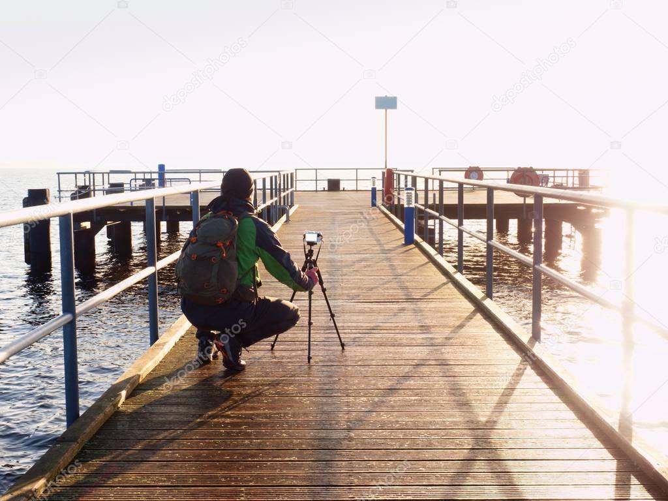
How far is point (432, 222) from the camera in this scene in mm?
31375

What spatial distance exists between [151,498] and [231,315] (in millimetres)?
1786

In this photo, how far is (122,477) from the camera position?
135 inches

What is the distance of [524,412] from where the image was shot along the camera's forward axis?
4.28 m

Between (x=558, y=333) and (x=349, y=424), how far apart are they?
13637 millimetres

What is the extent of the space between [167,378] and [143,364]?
0.21 meters

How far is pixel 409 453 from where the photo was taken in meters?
3.70

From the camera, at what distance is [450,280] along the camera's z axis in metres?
9.17

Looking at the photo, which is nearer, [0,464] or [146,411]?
[146,411]

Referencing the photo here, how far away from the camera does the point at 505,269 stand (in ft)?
89.5

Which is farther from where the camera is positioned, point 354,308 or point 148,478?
point 354,308

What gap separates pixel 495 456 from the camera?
144 inches

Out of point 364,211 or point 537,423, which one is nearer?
point 537,423

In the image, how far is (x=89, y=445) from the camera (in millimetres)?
3791

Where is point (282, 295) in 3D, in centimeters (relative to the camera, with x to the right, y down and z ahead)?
(-57, 49, 835)

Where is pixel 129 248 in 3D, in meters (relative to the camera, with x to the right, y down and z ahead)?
(-8.49, -0.07, 31.36)

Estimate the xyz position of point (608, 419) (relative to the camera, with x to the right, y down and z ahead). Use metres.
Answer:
(1.46, 0.90, 4.02)

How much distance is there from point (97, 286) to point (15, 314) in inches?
204

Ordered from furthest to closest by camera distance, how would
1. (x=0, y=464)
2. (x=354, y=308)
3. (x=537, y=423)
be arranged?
(x=0, y=464) > (x=354, y=308) > (x=537, y=423)

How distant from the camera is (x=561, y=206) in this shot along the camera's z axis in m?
26.2

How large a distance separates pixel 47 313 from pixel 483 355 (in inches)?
668

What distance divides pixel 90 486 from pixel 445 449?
66.3 inches

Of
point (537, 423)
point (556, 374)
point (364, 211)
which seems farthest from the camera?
point (364, 211)
